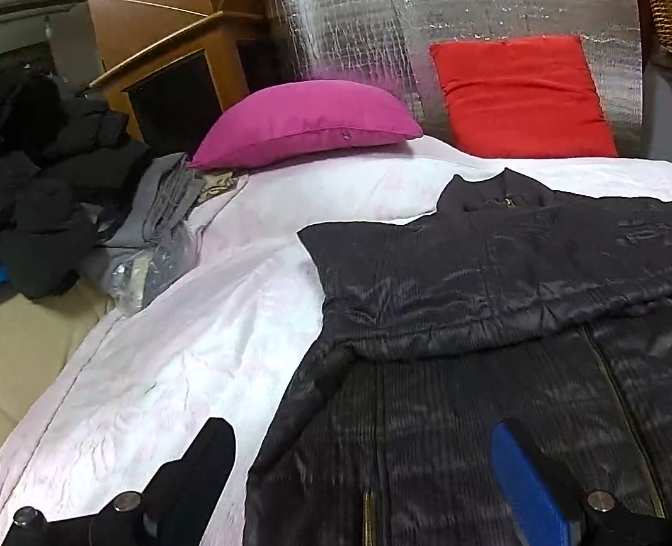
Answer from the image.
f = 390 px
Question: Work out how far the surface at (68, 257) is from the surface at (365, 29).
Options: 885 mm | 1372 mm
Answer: 885 mm

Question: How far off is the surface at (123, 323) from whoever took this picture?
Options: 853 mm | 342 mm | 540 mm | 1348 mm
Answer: 540 mm

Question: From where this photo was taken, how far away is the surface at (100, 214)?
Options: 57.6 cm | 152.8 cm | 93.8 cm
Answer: 57.6 cm

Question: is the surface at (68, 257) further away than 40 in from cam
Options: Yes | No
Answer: No

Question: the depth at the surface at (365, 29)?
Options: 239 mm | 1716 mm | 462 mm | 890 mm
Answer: 890 mm

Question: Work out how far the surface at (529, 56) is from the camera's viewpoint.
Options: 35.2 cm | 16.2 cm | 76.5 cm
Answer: 76.5 cm

